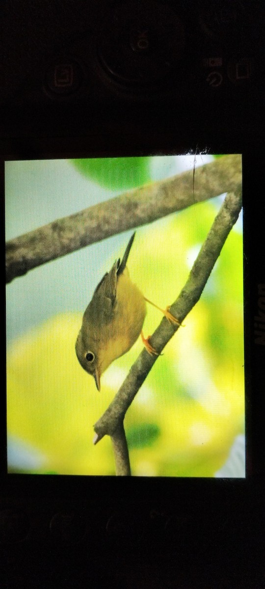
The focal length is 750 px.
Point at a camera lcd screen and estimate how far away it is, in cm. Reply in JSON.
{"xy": [165, 274], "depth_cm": 15.0}
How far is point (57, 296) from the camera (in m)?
0.151
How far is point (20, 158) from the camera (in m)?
0.151
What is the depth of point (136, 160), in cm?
14.9
